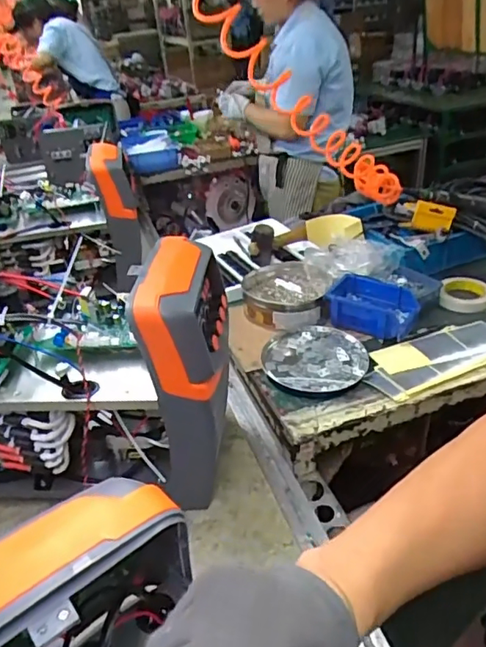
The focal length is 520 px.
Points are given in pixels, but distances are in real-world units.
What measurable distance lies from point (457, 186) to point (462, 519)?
127.9 centimetres

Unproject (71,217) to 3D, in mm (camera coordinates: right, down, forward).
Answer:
(-389, -241, 1177)

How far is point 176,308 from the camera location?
57.2cm

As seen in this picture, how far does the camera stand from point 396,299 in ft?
3.449

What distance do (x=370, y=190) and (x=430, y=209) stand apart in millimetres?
145

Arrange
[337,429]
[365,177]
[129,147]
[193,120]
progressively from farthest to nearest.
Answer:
1. [193,120]
2. [129,147]
3. [365,177]
4. [337,429]

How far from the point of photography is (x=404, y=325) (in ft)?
3.303

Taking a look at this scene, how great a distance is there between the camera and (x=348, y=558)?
1.041ft

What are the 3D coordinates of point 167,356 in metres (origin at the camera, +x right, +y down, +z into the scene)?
(-0.085, 0.036, 0.581)

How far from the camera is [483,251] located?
4.040 ft

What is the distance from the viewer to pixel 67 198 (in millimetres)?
1228

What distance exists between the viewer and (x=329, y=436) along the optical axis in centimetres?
82.2

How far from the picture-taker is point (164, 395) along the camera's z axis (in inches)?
24.39

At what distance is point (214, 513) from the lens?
722 millimetres

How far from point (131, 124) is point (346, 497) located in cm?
202.7

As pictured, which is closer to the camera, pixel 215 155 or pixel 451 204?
pixel 451 204

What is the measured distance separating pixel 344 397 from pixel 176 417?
0.347 metres

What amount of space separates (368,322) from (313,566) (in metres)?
0.763

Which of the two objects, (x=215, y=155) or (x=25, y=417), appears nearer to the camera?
(x=25, y=417)

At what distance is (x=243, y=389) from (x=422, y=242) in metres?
0.557

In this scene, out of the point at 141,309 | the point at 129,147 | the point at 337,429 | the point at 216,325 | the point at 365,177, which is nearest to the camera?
the point at 141,309

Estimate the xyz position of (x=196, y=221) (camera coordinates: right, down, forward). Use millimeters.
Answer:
(-234, -509, 2605)

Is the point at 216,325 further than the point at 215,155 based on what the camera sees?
No
